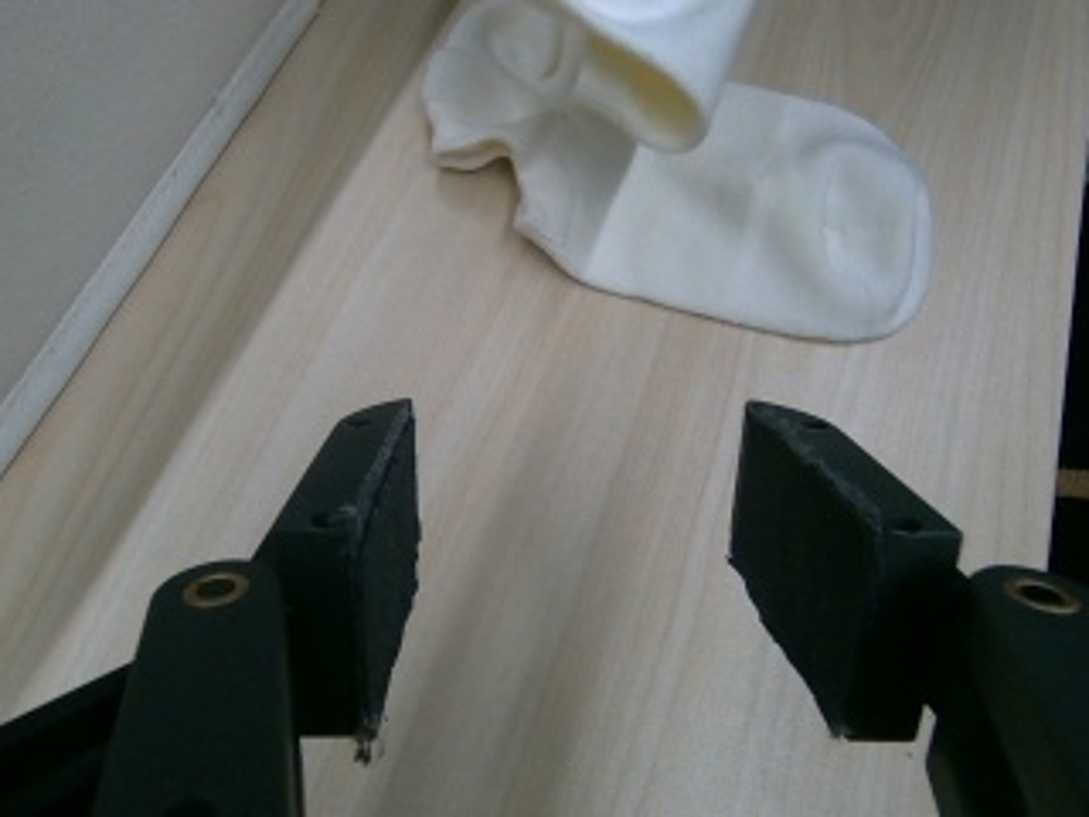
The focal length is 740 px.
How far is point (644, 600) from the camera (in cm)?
17.2
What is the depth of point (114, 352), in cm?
18.9
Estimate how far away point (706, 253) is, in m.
0.206
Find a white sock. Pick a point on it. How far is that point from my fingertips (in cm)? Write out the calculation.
Where the fingertips would meet: pixel (576, 458), depth ≈ 11.4 cm
White sock: pixel (757, 229), depth ≈ 20.9 cm
Forward = object depth − fingertip depth = 20.9 − 11.4 = 9.5 cm
Right of the fingertips ≈ 5.9 cm
Down from the fingertips ≈ -5.8 cm
Straight-line distance = √(forward² + right² + down²) = √(9.5² + 5.9² + (-5.8)²) = 12.6 cm
